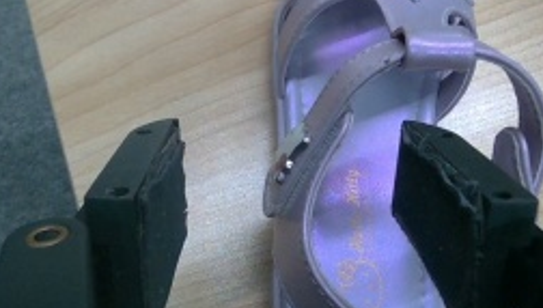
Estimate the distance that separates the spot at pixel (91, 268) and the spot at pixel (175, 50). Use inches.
approx 5.3 in

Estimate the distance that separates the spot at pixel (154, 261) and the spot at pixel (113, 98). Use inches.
approx 4.3 in

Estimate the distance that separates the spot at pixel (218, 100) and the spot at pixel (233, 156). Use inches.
approx 0.9 in

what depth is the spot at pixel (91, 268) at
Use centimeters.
Depth: 6.6 cm.

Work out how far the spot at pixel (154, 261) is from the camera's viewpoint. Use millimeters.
Depth: 83 mm.

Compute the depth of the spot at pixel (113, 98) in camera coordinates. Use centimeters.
Maybe 17.6 cm.

